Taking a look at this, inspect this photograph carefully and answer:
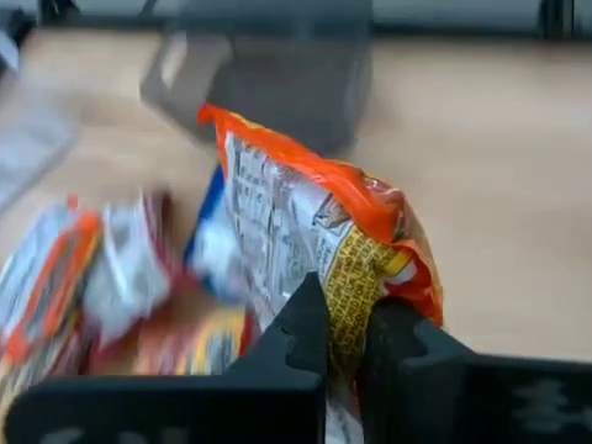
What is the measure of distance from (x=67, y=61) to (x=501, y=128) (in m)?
0.579

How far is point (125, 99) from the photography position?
1.650 ft

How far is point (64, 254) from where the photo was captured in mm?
368

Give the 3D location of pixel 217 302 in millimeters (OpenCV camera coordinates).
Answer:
(-65, 67, 333)

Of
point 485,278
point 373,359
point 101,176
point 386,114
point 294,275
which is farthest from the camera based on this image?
point 101,176

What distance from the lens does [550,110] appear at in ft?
1.126

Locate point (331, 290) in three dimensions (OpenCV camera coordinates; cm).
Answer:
(0.8, 1.5, 8.8)

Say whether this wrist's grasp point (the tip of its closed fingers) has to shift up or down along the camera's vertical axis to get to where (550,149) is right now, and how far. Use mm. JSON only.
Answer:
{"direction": "up", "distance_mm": 78}

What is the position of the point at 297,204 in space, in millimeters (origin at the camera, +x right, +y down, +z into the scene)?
(0, -5, 109)

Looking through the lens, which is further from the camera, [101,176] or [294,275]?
[101,176]

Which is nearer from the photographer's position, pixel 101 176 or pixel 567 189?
pixel 567 189

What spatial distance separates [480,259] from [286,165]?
0.250m

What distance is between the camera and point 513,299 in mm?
295

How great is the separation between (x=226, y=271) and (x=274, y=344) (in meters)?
0.263

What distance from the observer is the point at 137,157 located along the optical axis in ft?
1.505

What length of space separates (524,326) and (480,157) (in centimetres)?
14.2

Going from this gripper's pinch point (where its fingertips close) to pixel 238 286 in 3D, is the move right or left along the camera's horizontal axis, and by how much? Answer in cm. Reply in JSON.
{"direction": "left", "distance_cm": 5.5}

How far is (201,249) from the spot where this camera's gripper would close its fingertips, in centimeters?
25.3

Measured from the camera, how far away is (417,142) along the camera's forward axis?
1.202ft

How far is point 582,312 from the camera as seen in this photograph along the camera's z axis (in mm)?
279

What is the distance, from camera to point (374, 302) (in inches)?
3.24

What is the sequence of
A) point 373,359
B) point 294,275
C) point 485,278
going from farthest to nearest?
point 485,278
point 294,275
point 373,359

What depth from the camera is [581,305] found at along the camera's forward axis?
0.922 ft

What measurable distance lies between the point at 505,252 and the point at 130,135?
41.6cm

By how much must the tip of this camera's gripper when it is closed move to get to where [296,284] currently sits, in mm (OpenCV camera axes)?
(-9, -1, 3)

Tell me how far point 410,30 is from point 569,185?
0.222 m

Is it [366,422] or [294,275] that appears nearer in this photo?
[366,422]
